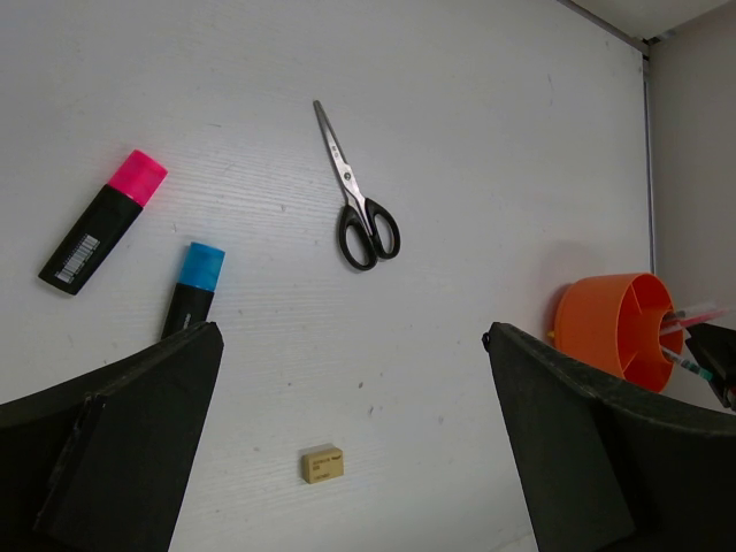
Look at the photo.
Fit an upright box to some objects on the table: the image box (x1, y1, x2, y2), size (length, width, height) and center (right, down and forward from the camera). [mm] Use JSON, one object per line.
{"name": "pink black highlighter", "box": [39, 150, 168, 294], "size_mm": [102, 26, 16], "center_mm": [-175, -36, 300]}

